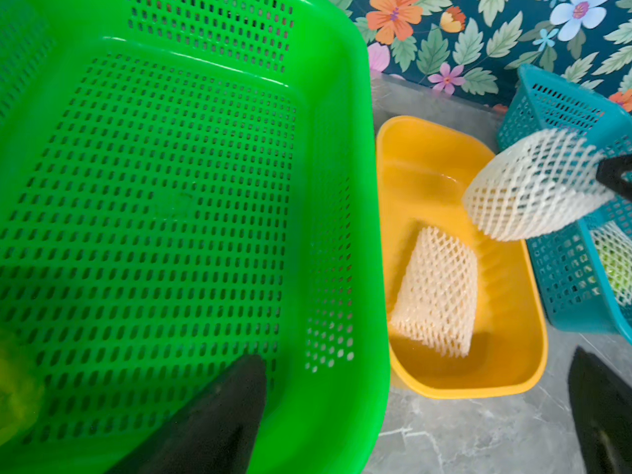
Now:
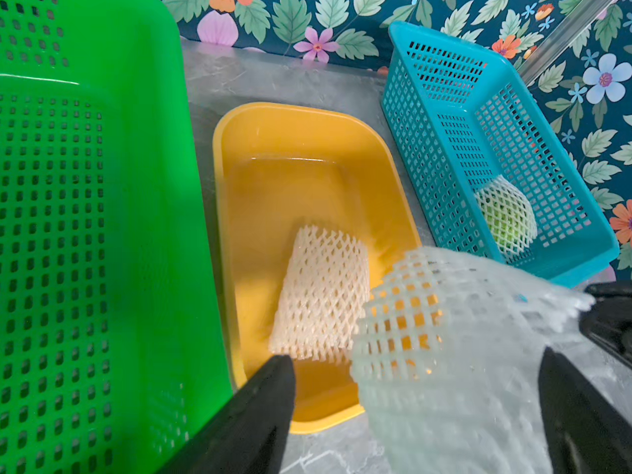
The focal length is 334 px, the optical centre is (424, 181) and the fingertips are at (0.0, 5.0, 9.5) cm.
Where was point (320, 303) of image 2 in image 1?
[437, 294]
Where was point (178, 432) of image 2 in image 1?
[341, 353]
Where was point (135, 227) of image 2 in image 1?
[311, 195]
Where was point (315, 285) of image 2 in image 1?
[434, 277]
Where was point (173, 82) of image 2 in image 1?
[363, 93]
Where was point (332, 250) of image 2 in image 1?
[450, 252]
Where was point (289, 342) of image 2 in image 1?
[408, 319]
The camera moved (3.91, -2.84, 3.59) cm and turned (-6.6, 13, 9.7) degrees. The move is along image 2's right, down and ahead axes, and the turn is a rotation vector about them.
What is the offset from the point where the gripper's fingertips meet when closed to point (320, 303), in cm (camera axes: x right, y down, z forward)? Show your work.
In image 1: (437, 294)
Lens distortion: small
With the camera's turn undone = (437, 294) rotated by (6.6, -13, -9.7) degrees = (377, 256)
Disparity in x = 377 - 320 = 57 px
Pixels from centre = 377 - 424 = -47 px
Depth = (focal length × move right - pixels from centre × move ahead) / disparity = (334 × 3.91 - (-47) × 3.59) / 57 = (1305.94 - (-168.73)) / 57 = 1474.67 / 57 = 25.9 cm
Right of the camera ≈ -8.0 cm
Down from the camera ≈ 8.9 cm
From the fingertips = (right, down, depth) - fingertips = (-8.0, 8.9, 25.9) - (0.0, 5.0, 9.5) = (-8.0, 3.9, 16.4) cm
If I closed now, would that point be between the fingertips? no
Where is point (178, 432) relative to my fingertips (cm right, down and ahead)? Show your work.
In image 1: (341, 353)
Lens distortion: small
With the camera's turn undone = (341, 353) rotated by (6.6, -13, -9.7) degrees = (291, 335)
Disparity in x = 291 - 178 = 113 px
Pixels from centre = 291 - 424 = -133 px
Depth = (focal length × move right - pixels from centre × move ahead) / disparity = (334 × 3.91 - (-133) × 3.59) / 113 = (1305.94 - (-477.47)) / 113 = 1783.41 / 113 = 15.8 cm
Right of the camera ≈ -11.7 cm
Down from the camera ≈ 11.2 cm
From the fingertips = (right, down, depth) - fingertips = (-11.7, 11.2, 15.8) - (0.0, 5.0, 9.5) = (-11.7, 6.2, 6.3) cm
If I closed now, would that point be between the fingertips? no
